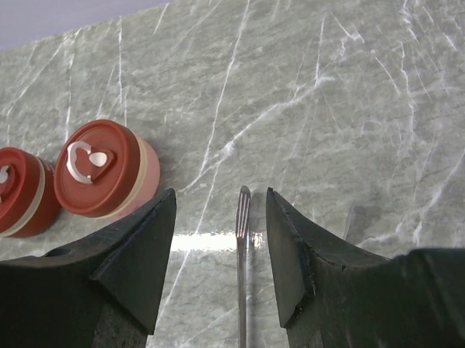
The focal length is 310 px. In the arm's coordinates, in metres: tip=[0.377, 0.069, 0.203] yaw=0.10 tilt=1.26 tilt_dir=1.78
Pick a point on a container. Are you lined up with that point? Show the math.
Container: pixel (17, 206)
Where the gripper would land, going straight down: (287, 241)
Error right in the picture ≈ -0.313 m
Error up in the picture ≈ 0.044 m
Picture right, in the arm's axes = (cos(yaw), sin(yaw)) = (cos(0.10), sin(0.10)) = (0.995, 0.100)
Picture up, in the arm's axes = (-sin(yaw), cos(yaw)) = (-0.100, 0.995)
Move = error right × picture right + error up × picture up = -0.313 × (0.995, 0.100) + 0.044 × (-0.100, 0.995) = (-0.316, 0.012) m
New position = tip + move = (0.377, 0.069) + (-0.316, 0.012) = (0.061, 0.081) m
Length of the move = √((-0.316)² + 0.012²) = 0.316 m
Lined up (within 0.02 m)? 0.316 ≥ 0.02, so no
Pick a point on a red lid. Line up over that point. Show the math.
Red lid: pixel (89, 190)
Where the gripper would land, going straight down: (287, 241)
Error right in the picture ≈ -0.206 m
Error up in the picture ≈ 0.056 m
Picture right, in the arm's axes = (cos(yaw), sin(yaw)) = (cos(0.10), sin(0.10)) = (0.995, 0.100)
Picture up, in the arm's axes = (-sin(yaw), cos(yaw)) = (-0.100, 0.995)
Move = error right × picture right + error up × picture up = -0.206 × (0.995, 0.100) + 0.056 × (-0.100, 0.995) = (-0.211, 0.035) m
New position = tip + move = (0.377, 0.069) + (-0.211, 0.035) = (0.166, 0.104) m
Length of the move = √((-0.211)² + 0.035²) = 0.214 m
Lined up to begin with (within 0.02 m)? 0.214 ≥ 0.02, so no
